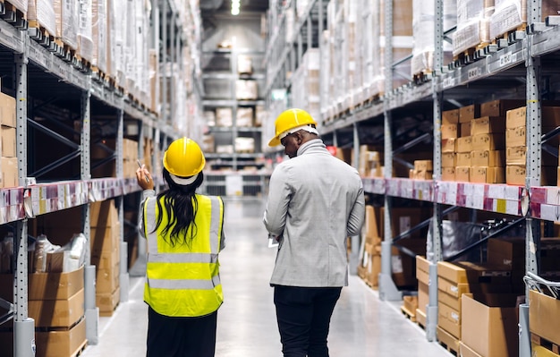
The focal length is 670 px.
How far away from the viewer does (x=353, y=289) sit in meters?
7.85

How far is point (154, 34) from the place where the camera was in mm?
9156

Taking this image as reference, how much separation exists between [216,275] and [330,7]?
716 centimetres

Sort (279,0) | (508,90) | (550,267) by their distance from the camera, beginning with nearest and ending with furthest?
(550,267)
(508,90)
(279,0)

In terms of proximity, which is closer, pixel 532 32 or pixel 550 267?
pixel 532 32

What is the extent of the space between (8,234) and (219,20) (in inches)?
949

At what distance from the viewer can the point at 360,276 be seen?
8.62 m

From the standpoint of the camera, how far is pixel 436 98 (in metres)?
5.39

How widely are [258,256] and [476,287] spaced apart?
6207 millimetres

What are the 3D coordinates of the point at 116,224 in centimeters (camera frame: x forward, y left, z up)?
(655, 159, -45)

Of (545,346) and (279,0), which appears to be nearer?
(545,346)

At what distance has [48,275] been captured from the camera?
4.54 metres

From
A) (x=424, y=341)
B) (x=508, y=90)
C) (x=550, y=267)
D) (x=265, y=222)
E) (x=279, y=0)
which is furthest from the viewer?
(x=279, y=0)

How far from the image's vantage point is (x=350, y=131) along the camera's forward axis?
1098 centimetres

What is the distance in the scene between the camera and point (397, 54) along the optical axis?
672 centimetres

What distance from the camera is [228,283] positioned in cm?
837

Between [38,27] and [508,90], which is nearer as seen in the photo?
[38,27]

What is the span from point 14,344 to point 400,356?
8.95 ft

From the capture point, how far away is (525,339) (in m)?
3.71

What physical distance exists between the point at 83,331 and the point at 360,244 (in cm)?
490

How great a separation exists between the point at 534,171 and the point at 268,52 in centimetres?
2016

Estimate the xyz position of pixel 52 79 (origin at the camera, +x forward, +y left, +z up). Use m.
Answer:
(4.98, 1.69, 0.74)

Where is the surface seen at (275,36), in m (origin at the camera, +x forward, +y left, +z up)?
(19.44, 0.14, 4.12)
